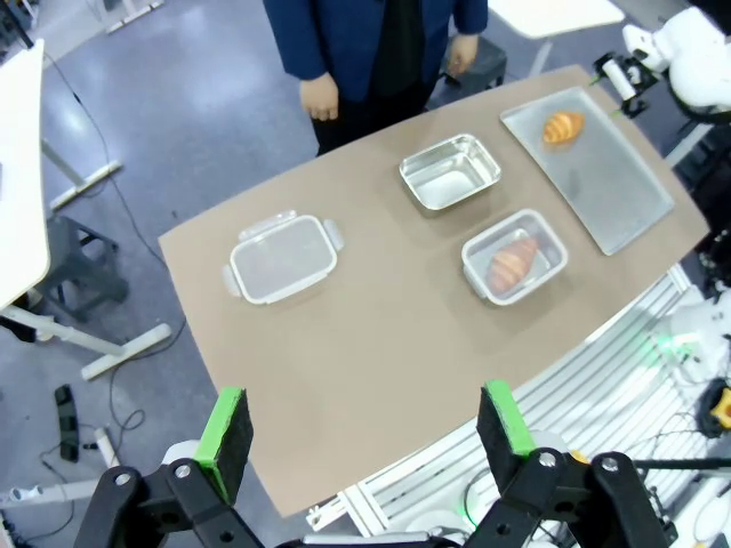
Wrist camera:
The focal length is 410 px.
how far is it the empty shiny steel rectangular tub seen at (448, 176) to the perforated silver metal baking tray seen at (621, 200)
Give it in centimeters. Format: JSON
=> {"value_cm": 42.7}
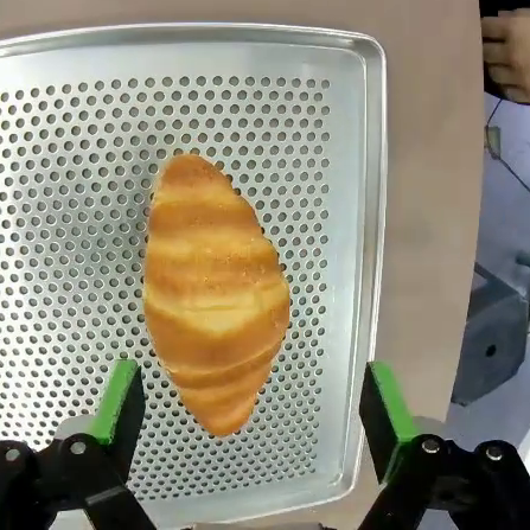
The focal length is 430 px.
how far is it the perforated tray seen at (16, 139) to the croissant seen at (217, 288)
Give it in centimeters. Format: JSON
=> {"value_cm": 12.3}
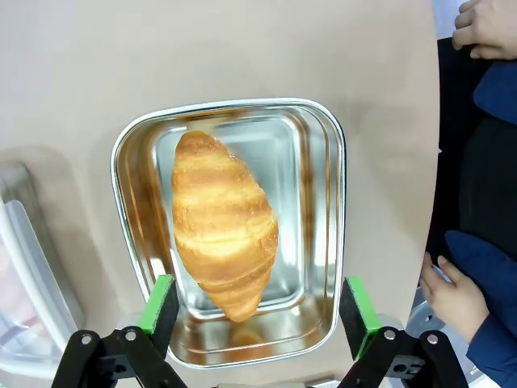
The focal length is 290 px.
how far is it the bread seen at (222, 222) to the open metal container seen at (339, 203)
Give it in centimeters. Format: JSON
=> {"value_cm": 6.9}
